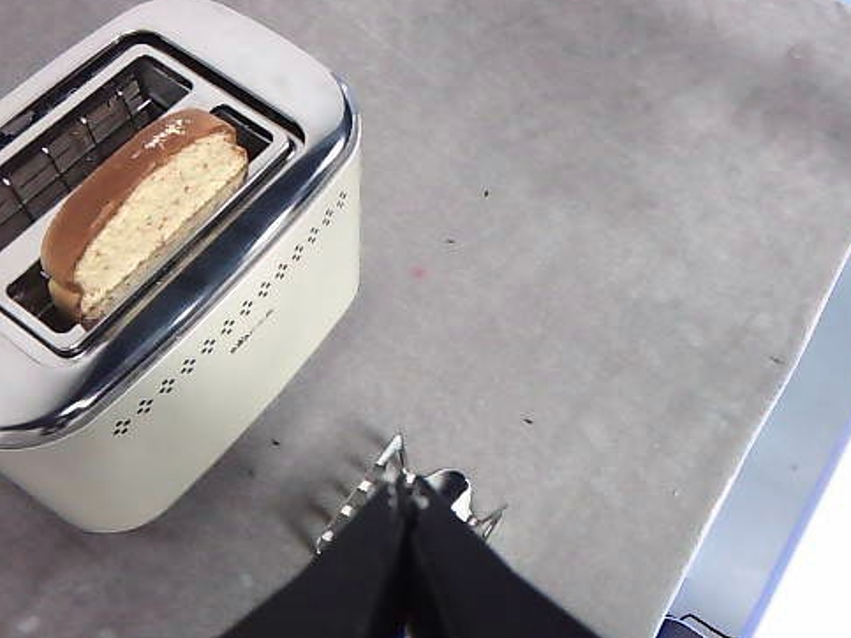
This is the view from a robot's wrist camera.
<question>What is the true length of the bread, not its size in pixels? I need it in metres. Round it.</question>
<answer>0.10m.</answer>
